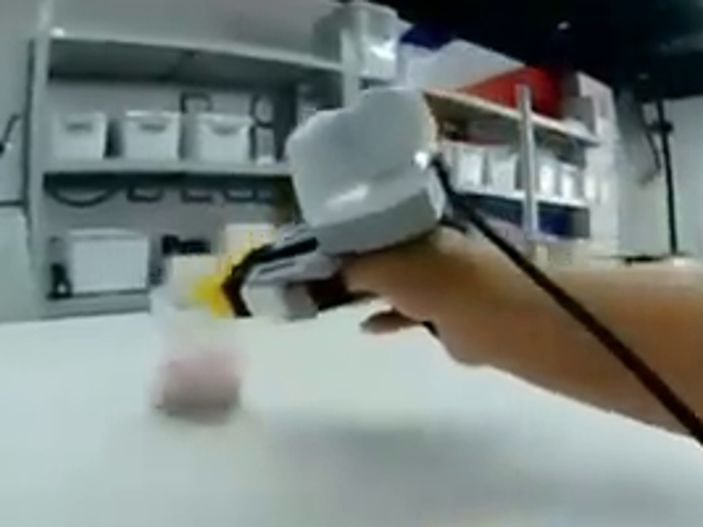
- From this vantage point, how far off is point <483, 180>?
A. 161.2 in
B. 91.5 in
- A.
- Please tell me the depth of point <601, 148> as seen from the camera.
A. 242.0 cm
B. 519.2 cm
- B.
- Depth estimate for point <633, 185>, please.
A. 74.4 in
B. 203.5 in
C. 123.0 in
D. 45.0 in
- B.
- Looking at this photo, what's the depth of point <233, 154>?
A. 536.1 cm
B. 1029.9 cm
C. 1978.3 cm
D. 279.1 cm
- D.
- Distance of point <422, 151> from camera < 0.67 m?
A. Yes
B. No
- A.
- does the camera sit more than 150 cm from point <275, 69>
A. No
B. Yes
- B.
